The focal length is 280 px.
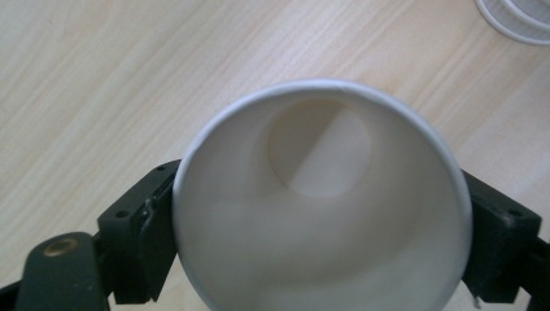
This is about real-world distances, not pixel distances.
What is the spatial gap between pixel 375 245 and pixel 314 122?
0.065m

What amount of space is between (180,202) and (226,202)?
0.022 m

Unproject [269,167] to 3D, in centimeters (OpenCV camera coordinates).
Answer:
(-0.3, 0.6, 14.7)

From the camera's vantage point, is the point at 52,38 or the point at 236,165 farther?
the point at 52,38

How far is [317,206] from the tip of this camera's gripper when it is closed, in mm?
35

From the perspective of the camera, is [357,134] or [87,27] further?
[87,27]

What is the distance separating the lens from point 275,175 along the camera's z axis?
0.152m

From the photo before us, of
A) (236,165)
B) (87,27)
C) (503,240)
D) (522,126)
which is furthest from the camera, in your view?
(87,27)

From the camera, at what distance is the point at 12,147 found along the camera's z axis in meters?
0.186

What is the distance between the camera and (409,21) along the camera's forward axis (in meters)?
0.161

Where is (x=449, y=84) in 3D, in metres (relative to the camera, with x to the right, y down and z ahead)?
(0.100, -0.041, 0.160)

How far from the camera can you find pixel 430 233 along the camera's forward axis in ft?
0.266

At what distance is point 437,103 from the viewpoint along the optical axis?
0.161 m

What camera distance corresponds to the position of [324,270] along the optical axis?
10.1 cm

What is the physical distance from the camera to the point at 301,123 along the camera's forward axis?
0.140 m

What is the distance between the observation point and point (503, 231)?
0.061 m

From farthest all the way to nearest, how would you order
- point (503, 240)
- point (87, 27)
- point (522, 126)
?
point (87, 27)
point (522, 126)
point (503, 240)

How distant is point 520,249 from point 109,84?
210 mm

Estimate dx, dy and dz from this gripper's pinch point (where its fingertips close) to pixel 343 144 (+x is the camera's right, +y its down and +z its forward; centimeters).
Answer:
(2.3, -1.3, 2.4)

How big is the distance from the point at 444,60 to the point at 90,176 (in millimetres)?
229

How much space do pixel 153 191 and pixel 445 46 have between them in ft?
0.561

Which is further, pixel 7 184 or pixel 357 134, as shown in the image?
pixel 7 184

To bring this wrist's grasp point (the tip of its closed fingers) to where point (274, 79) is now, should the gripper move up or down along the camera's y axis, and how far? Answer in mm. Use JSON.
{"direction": "up", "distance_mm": 53}

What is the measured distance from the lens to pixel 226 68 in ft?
0.565

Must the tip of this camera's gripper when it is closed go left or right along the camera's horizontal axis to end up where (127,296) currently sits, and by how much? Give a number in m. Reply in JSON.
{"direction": "left", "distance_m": 0.045}

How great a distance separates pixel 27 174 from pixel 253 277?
0.607ft

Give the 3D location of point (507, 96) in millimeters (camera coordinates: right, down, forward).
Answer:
(130, -33, 156)
